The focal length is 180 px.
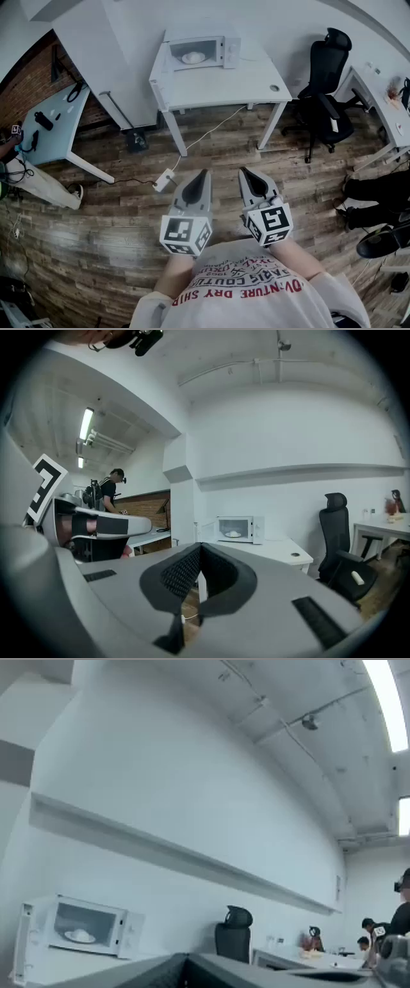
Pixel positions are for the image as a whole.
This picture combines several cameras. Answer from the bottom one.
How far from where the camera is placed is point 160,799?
3.805ft

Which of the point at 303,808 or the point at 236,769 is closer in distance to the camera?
the point at 236,769

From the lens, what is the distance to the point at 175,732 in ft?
4.591

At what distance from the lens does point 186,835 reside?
1213 mm

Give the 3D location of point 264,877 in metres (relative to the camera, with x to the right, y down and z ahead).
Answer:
(0.578, 0.495, 1.649)

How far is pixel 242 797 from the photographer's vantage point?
67.30 inches

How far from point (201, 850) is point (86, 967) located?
0.961 m

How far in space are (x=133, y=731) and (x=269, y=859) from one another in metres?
1.613

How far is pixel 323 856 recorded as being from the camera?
9.359 ft

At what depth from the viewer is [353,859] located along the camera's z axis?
12.773 feet

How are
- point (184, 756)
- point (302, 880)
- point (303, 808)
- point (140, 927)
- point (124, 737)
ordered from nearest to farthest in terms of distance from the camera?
point (140, 927), point (124, 737), point (184, 756), point (302, 880), point (303, 808)

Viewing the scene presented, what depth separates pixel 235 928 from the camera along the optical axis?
121.5 cm

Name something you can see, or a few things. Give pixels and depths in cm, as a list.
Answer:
- microwave (85,924): 67.9 cm

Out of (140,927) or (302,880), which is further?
(302,880)

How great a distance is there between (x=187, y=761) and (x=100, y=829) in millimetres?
813

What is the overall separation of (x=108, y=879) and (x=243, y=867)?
106.5 centimetres

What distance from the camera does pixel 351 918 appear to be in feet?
10.913

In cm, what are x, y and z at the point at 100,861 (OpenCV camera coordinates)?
(-63.3, 20.9, 96.8)
